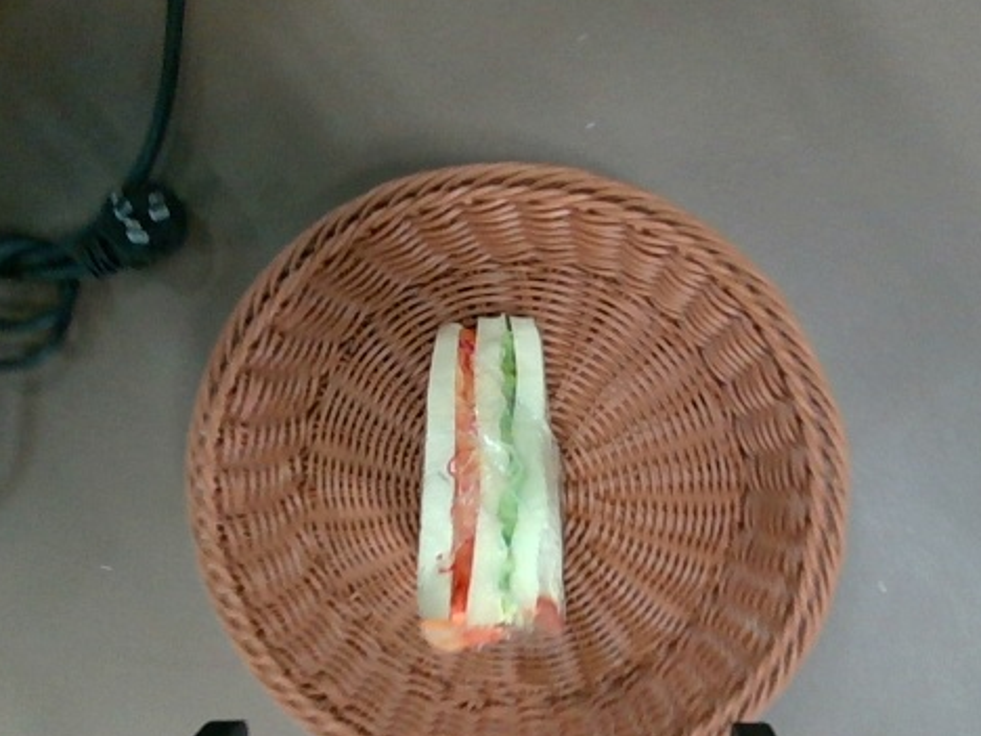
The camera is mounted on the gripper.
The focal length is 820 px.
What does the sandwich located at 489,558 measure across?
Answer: 2.1 in.
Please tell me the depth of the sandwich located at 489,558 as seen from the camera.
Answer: 11.9 in.
